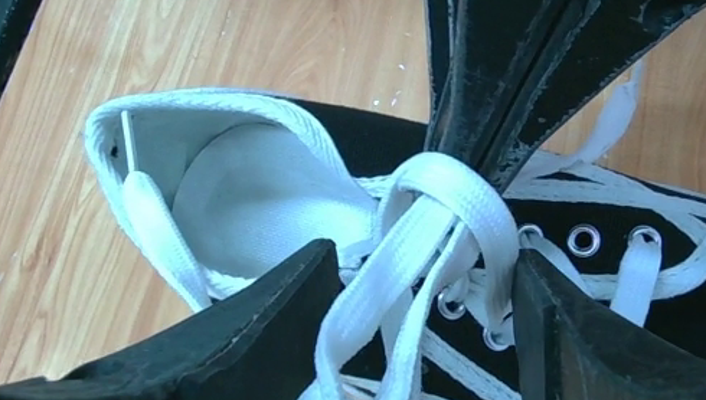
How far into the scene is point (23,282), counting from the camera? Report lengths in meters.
0.295 m.
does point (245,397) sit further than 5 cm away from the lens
Yes.
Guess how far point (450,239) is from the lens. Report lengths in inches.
4.8 in.
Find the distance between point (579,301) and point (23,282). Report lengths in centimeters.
26.6 cm.
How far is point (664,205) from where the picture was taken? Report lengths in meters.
0.154 m.
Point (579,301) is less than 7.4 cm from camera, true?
No.
